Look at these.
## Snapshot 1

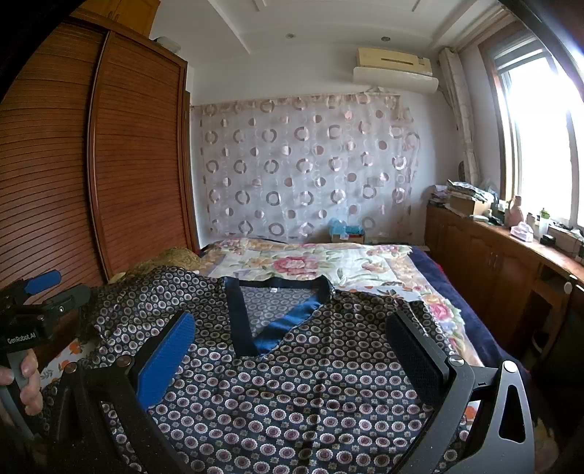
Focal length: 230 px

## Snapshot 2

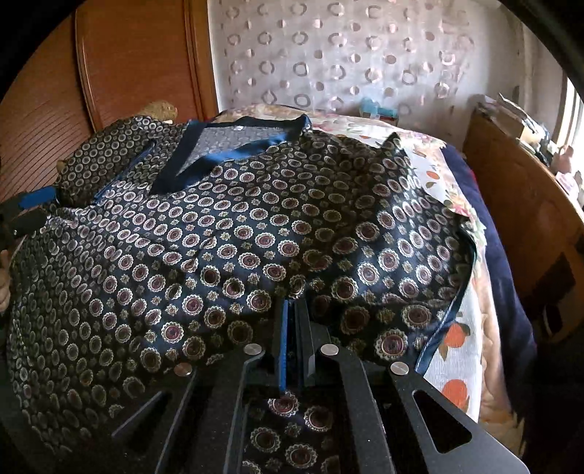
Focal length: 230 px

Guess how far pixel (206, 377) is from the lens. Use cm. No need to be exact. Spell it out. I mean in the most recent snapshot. seven centimetres
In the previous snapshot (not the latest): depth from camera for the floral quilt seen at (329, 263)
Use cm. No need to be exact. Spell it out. one hundred twenty-seven centimetres
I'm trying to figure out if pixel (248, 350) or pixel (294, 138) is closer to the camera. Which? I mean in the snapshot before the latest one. pixel (248, 350)
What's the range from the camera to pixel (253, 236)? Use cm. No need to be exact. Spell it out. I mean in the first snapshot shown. two hundred thirty-three centimetres
